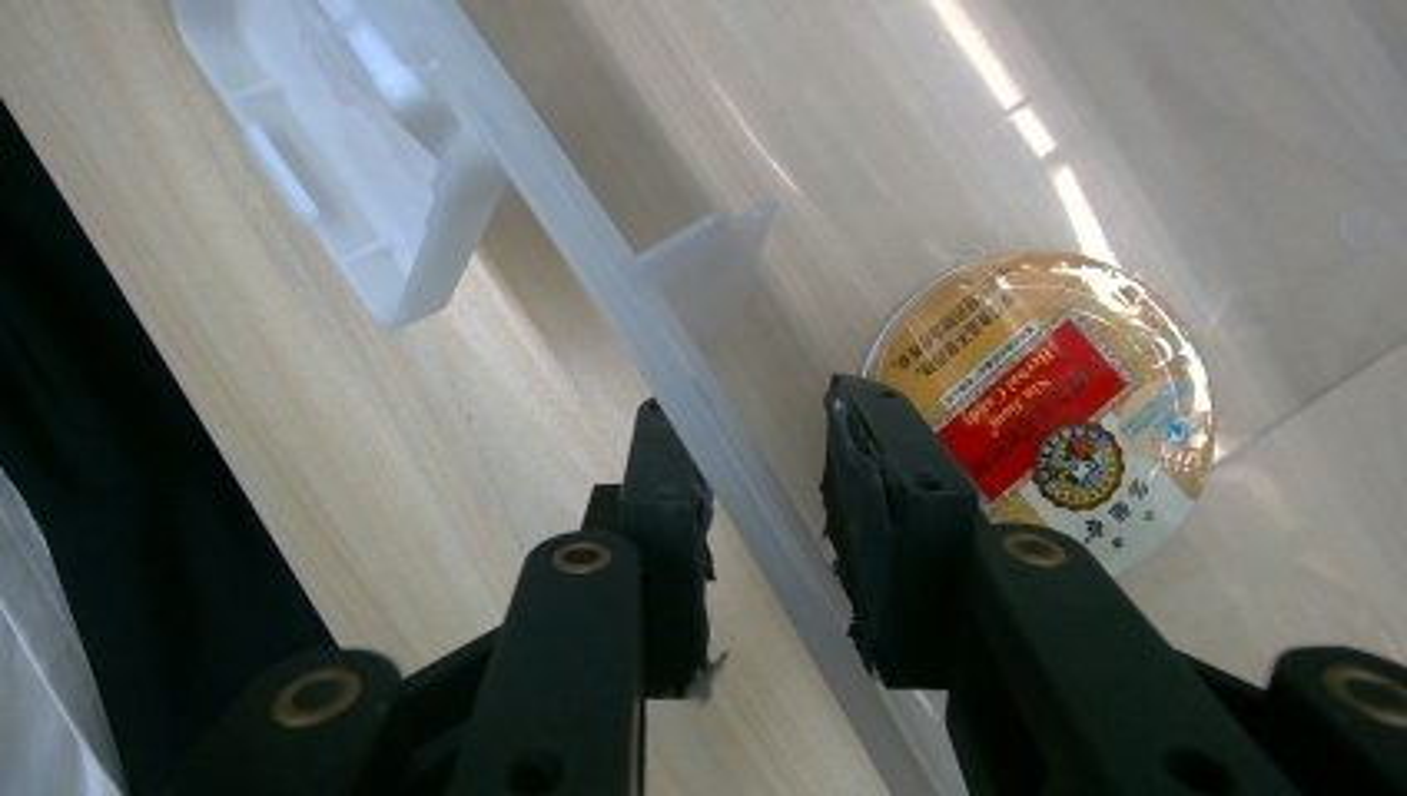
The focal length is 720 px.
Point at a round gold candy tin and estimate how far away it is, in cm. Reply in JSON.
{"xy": [1036, 356], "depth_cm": 14.4}
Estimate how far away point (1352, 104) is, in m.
0.168
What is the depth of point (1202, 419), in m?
0.144
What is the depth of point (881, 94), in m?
0.172
